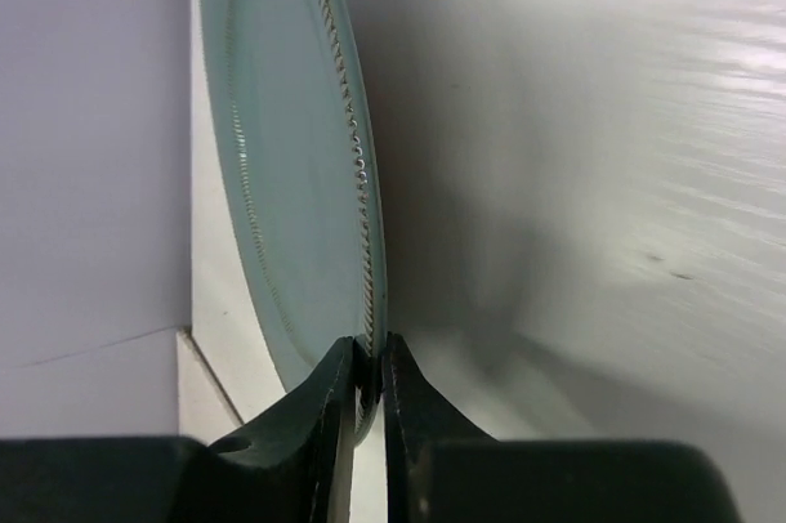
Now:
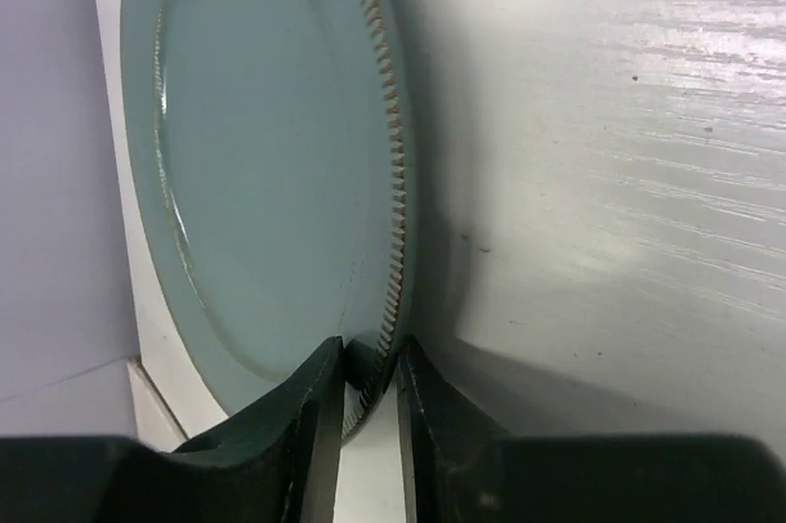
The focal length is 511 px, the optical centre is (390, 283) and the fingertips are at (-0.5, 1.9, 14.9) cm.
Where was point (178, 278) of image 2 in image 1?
[253, 257]
